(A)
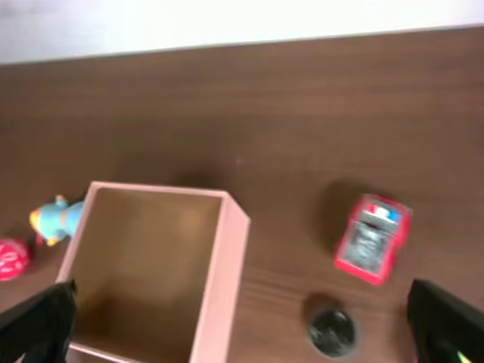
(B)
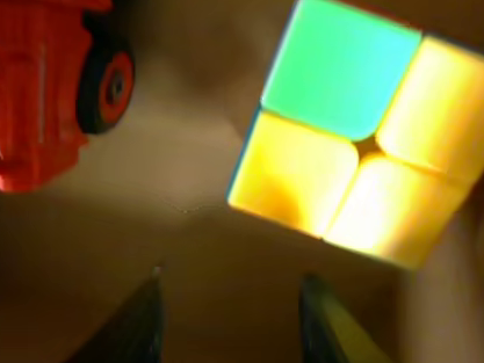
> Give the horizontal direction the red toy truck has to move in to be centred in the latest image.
right
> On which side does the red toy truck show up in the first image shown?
right
